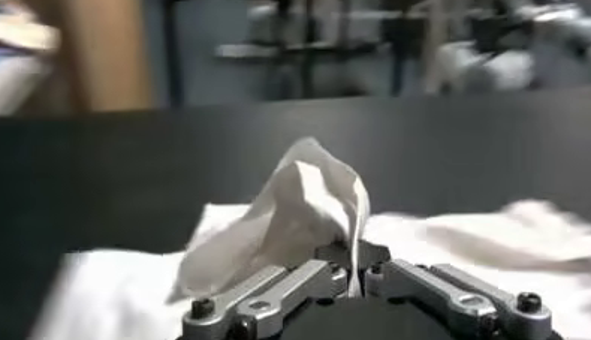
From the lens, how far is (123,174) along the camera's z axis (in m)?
0.484

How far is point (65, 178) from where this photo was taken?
1.559 ft

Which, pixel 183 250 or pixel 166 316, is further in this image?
pixel 183 250

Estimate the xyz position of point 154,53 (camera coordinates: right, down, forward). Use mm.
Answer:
(-1019, -852, 3605)

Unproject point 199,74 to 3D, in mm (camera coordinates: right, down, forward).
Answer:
(-620, -627, 3223)

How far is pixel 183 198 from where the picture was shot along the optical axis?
44.8 cm

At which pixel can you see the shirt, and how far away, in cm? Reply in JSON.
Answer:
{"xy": [512, 255], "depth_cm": 34.3}

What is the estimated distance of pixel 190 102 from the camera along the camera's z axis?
2793 mm

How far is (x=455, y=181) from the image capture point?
0.473 m

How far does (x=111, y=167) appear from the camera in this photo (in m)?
0.495

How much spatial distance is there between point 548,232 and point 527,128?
0.778 ft

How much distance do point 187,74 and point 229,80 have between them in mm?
306

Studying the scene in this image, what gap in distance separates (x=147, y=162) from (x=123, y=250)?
0.138 metres

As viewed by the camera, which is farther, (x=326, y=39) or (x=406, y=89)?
(x=326, y=39)

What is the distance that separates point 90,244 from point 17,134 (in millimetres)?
241

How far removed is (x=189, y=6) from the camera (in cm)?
507.7

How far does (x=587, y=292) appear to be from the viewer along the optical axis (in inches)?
12.82

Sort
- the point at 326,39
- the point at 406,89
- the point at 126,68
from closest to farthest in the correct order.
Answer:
the point at 126,68, the point at 406,89, the point at 326,39
